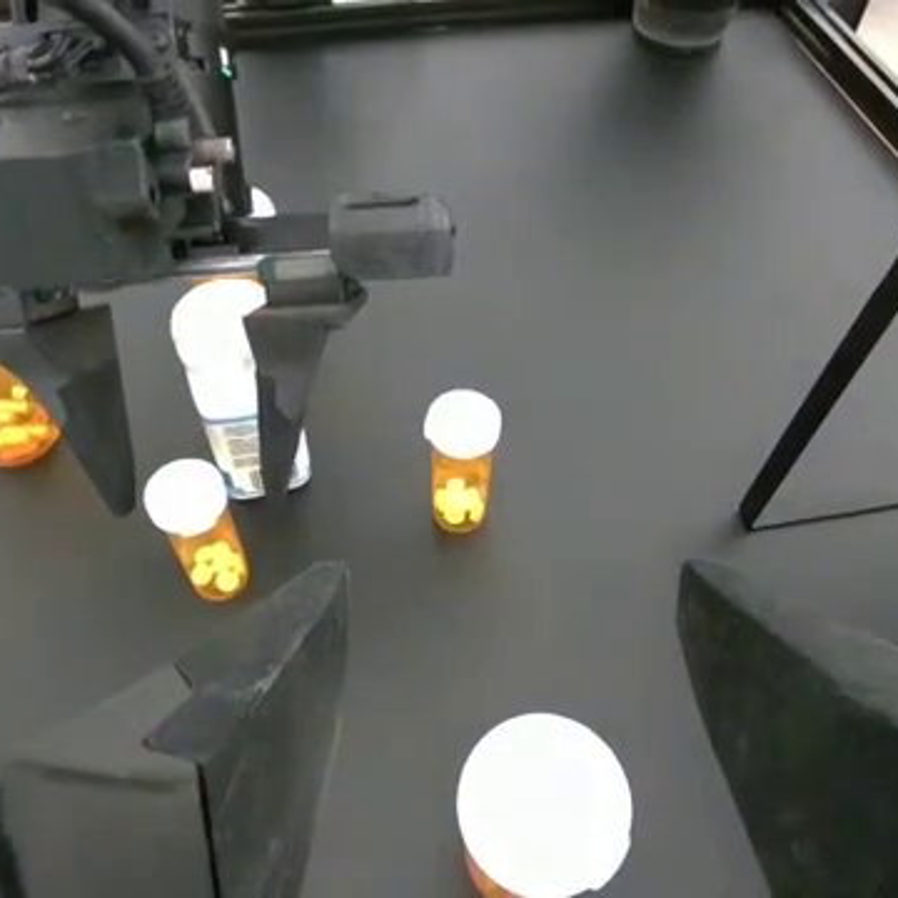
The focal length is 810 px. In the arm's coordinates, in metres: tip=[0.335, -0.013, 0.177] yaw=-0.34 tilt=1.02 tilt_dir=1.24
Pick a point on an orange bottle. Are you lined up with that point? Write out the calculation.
Orange bottle: at (542, 804)
Spot straight below the gripper: (485, 816)
Error right in the picture ≈ 0.015 m
Error up in the picture ≈ 0.002 m
Picture right, in the arm's axes = (cos(yaw), sin(yaw)) = (cos(-0.34), sin(-0.34)) = (0.943, -0.333)
Picture up, in the arm's axes = (-sin(yaw), cos(yaw)) = (0.333, 0.943)
Move = error right * picture right + error up * picture up = 0.015 * (0.943, -0.333) + 0.002 * (0.333, 0.943) = (0.015, -0.003) m
New position = tip + move = (0.335, -0.013) + (0.015, -0.003) = (0.350, -0.016) m
Distance to move = sqrt(0.015^2 + (-0.003)^2) = 0.015 m
Lined up (within 0.02 m)? 0.015 < 0.02, so yes
